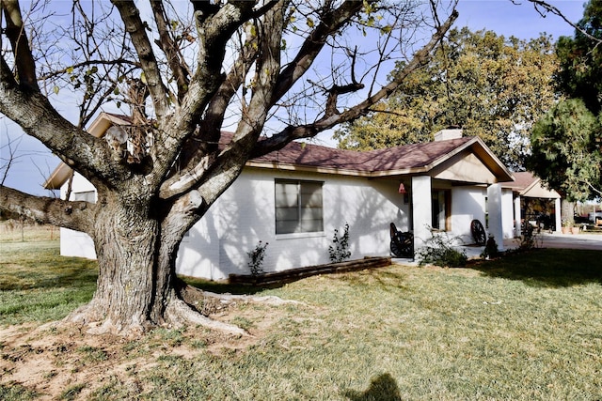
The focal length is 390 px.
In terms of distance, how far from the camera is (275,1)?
4.25 meters

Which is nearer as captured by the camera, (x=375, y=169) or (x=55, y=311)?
(x=55, y=311)

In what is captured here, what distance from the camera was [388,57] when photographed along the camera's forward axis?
20.0ft

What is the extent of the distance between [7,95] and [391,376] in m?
4.67

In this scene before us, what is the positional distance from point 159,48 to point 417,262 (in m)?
9.33

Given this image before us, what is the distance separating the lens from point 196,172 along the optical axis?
5.25m

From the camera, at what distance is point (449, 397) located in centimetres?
342

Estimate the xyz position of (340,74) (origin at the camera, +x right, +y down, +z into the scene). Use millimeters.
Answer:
(619, -2000, 6242)

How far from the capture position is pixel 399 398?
11.2ft

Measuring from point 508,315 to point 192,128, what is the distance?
5464 millimetres

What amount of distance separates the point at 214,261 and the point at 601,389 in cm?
767

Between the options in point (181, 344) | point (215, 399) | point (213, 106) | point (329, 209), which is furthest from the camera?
point (329, 209)

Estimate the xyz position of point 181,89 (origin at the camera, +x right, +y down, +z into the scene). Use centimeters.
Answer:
(-159, -147, 520)

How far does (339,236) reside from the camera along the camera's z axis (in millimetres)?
11969

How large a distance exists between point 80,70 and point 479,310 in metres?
7.55

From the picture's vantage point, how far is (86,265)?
12.7 meters

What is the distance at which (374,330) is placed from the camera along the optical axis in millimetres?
5367

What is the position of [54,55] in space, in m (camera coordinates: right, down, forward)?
(-3.94, -2.31, 6.28)

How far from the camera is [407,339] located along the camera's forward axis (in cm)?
496

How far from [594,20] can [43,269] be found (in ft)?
48.5

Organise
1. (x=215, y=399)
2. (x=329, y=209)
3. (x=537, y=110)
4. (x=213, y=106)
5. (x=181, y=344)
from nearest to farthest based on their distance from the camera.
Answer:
1. (x=215, y=399)
2. (x=181, y=344)
3. (x=213, y=106)
4. (x=329, y=209)
5. (x=537, y=110)

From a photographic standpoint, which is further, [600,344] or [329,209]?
[329,209]

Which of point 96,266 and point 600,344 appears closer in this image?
point 600,344
